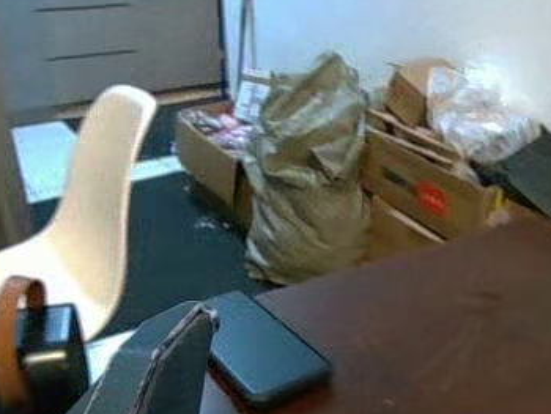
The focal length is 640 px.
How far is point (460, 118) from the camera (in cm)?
141.5
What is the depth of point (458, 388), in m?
0.478
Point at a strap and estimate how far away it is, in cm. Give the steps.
Position in the image: (13, 392)
Endpoints: (4, 405), (23, 276)
Span in pixels = √((23 − 4)² + (405 − 276)²) = 130 px
True span ≈ 8.0 cm
Depth = focal length × true span ÷ span in pixels = 640 × 8.0 ÷ 130 = 39.4 cm
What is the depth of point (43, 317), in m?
0.407
